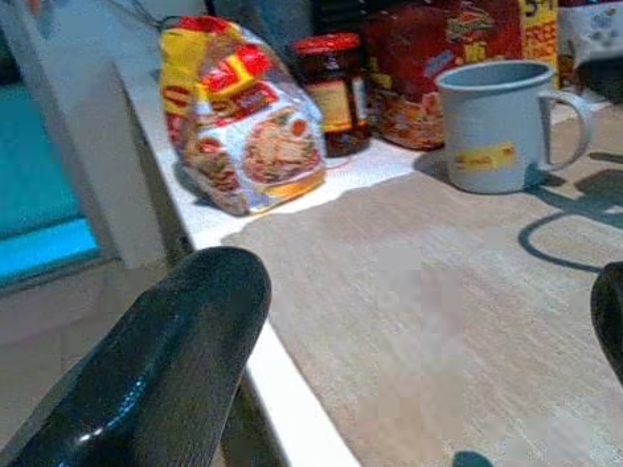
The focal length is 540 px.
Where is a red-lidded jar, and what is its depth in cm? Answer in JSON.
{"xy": [327, 58], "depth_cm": 48.1}
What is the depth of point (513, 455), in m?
0.194
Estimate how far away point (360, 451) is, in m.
0.205
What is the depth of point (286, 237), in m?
0.375
